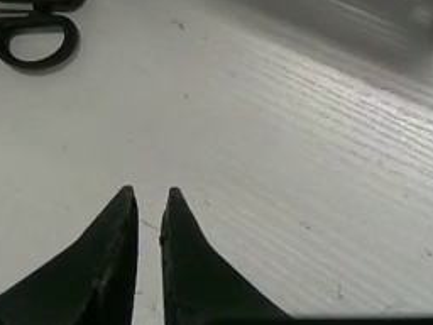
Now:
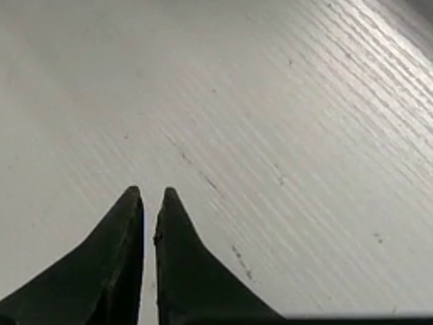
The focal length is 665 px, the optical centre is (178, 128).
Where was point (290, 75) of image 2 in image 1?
[189, 107]
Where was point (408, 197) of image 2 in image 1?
[320, 179]
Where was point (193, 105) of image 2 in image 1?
[116, 160]
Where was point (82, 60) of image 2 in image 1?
[15, 152]
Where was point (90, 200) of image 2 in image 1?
hidden
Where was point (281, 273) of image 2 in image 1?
hidden
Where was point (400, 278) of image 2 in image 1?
[335, 256]
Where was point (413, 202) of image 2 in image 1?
[326, 182]
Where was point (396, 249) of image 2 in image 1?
[324, 230]
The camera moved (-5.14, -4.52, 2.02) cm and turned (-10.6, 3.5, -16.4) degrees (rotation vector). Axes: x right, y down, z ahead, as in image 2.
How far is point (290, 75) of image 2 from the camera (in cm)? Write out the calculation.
Same point in image 1: (189, 107)
Lens distortion: small
Without the rotation = (189, 107) rotated by (10.6, -3.5, 16.4) degrees = (172, -18)
Parallax in x = 172 - 290 = -118 px
Pixels from centre = 172 - 178 = -6 px
Depth = (focal length * move right - pixels from centre * move ahead) / parallax = (665 * (-5.14) - (-6) * 2.02) / (-118) = (-3418.1 - (-12.12)) / (-118) = -3405.98 / (-118) = 28.9 cm
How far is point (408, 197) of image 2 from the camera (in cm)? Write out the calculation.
Same point in image 1: (320, 179)
Lens distortion: small
Without the rotation = (320, 179) rotated by (10.6, -3.5, 16.4) degrees = (276, 89)
Parallax in x = 276 - 408 = -132 px
Pixels from centre = 276 - 178 = 98 px
Depth = (focal length * move right - pixels from centre * move ahead) / parallax = (665 * (-5.14) - 98 * 2.02) / (-132) = (-3418.1 - 197.96) / (-132) = -3616.06 / (-132) = 27.4 cm
